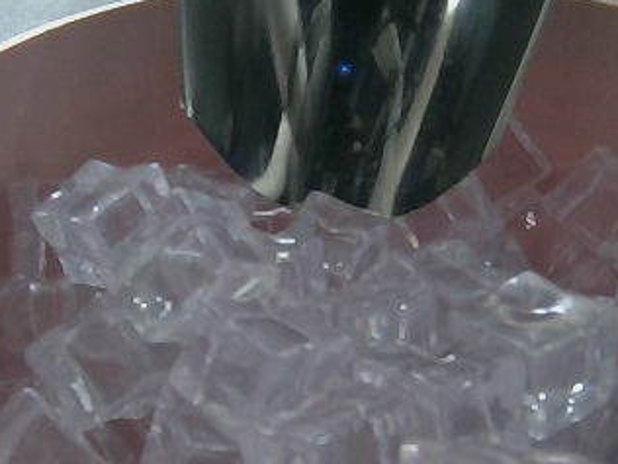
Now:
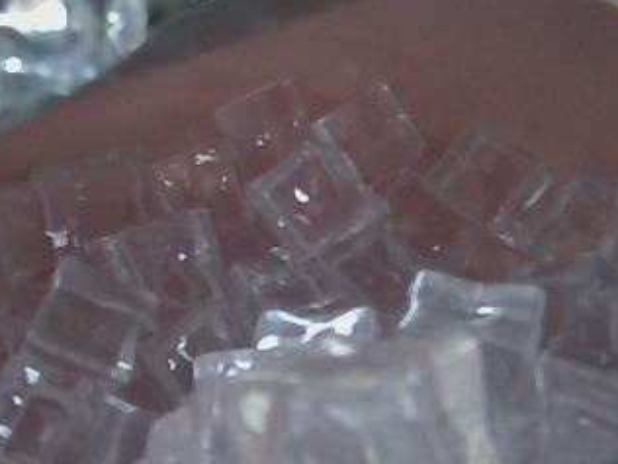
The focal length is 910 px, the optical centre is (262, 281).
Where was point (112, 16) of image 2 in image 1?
moved
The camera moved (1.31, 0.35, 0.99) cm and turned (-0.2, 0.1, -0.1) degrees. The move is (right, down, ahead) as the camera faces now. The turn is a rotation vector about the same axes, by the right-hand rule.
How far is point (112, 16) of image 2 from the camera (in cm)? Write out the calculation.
Match in image 1: it moved, so can't triangulate
Estimated depth ≈ 14.6 cm
